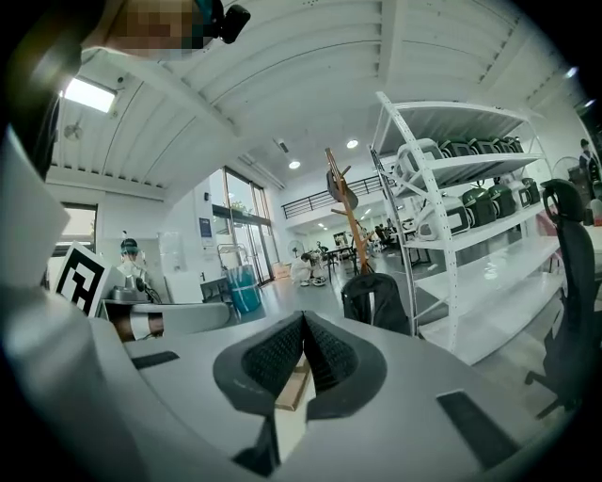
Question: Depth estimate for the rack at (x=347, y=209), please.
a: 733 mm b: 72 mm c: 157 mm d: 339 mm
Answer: a

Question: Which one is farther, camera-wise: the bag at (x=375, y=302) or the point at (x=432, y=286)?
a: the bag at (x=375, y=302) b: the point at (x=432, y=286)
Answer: b

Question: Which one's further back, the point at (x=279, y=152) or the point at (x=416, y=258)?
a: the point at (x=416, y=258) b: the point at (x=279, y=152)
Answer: b

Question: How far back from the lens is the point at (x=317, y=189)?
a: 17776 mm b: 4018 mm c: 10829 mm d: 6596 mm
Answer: d

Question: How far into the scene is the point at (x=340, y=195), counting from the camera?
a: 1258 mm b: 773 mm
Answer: b

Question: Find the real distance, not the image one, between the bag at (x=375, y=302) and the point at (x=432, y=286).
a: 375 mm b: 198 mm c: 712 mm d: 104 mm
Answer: c

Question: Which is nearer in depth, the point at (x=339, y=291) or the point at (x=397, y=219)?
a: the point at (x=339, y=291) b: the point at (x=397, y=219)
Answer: b

